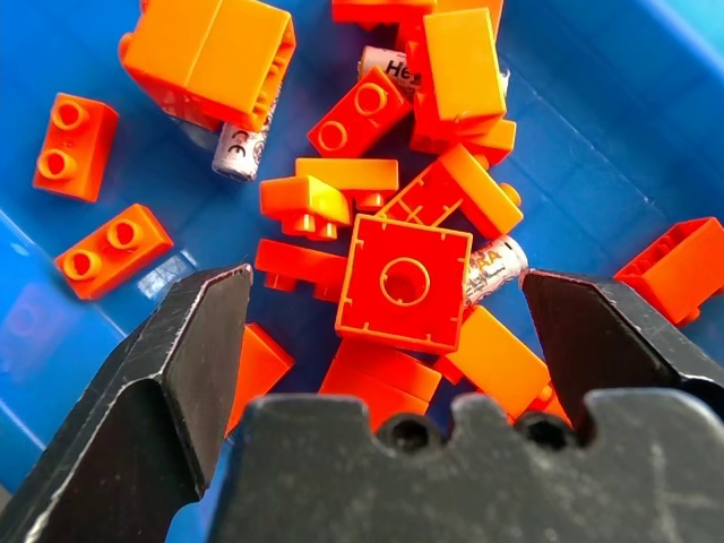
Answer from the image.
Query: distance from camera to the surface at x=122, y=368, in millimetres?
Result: Around 61 millimetres.
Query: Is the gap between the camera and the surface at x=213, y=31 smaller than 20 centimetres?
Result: yes
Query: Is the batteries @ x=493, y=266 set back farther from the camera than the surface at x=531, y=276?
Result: yes
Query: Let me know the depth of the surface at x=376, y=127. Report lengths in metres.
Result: About 0.131 metres.
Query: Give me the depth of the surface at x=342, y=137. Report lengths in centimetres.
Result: Depth: 13.4 centimetres.
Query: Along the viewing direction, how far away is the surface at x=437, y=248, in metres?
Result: About 0.114 metres from the camera.
